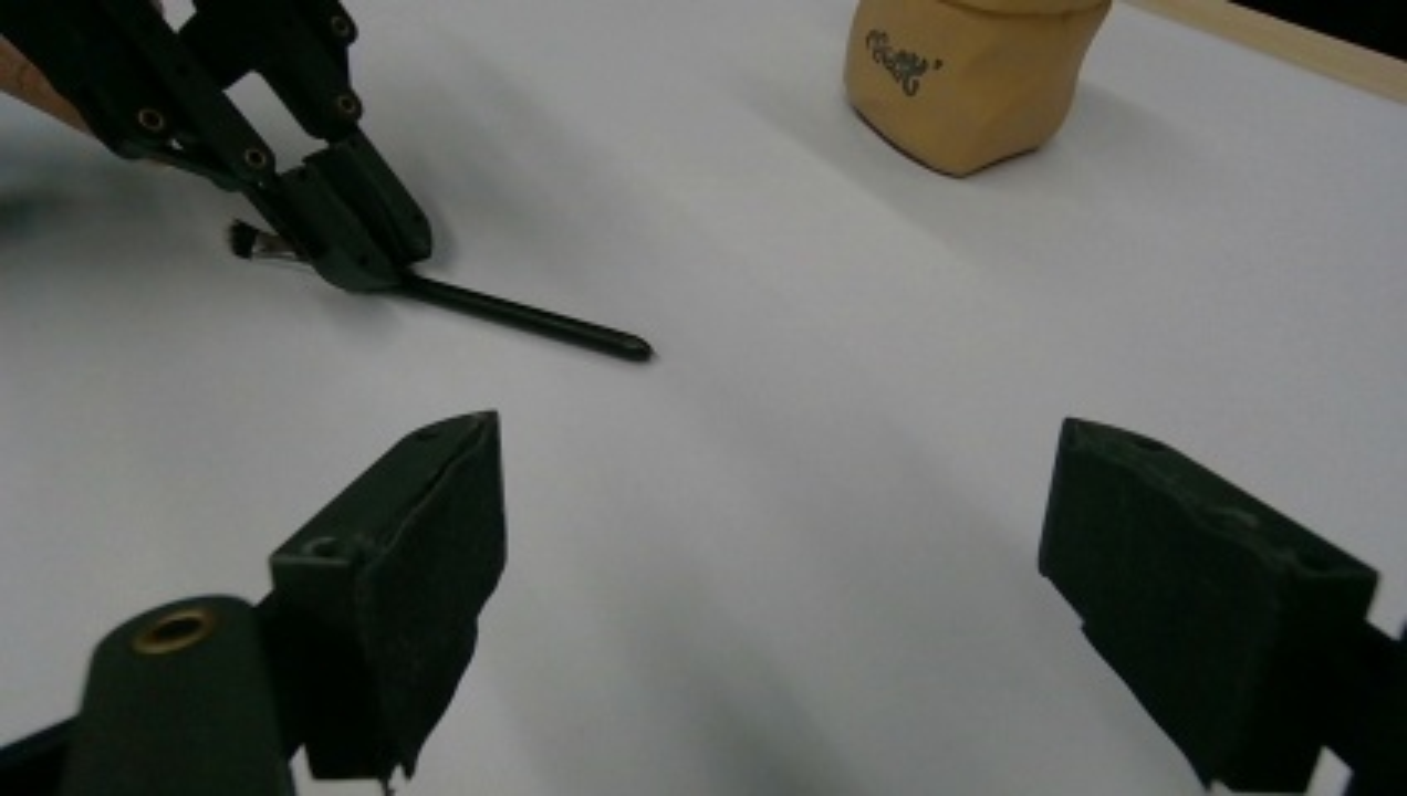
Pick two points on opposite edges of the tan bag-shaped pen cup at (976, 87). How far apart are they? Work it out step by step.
Physical span ~ 7.8 cm
Edges: (847, 87), (1073, 87)
Span in pixels = 1073 - 847 = 226 px
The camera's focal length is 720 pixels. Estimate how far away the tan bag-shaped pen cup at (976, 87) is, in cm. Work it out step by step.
Depth = focal length * physical span / span in pixels = 720 * 7.8 / 226 = 24.8 cm
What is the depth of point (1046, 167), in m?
0.265
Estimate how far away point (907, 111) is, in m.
0.257
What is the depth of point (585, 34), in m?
0.339
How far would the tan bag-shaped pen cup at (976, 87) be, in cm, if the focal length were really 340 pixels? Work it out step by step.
Depth = focal length * physical span / span in pixels = 340 * 7.8 / 226 = 11.7 cm
